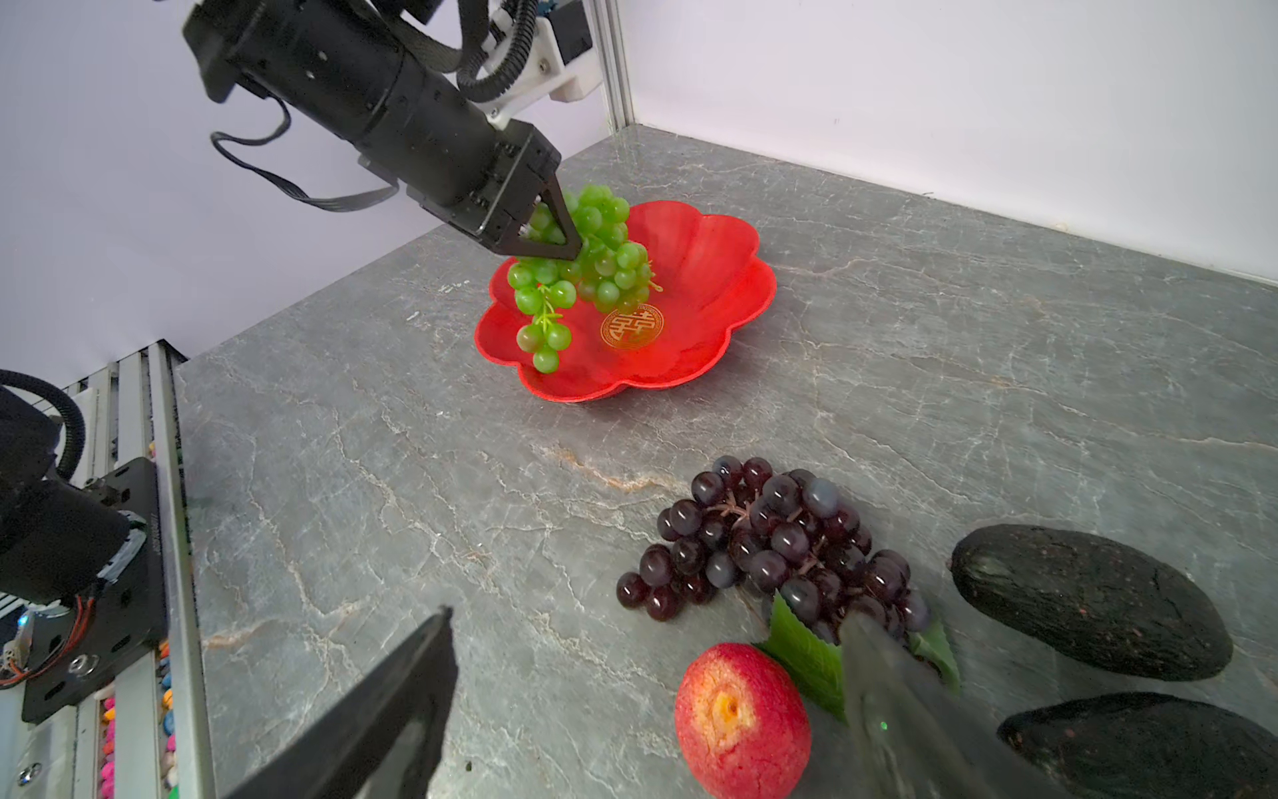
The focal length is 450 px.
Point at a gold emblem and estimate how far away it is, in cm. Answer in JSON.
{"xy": [630, 325], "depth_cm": 42.0}
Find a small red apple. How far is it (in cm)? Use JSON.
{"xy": [741, 720], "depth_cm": 17.8}
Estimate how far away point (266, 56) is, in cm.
18.3
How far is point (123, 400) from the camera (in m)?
0.476
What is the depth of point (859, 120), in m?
0.526
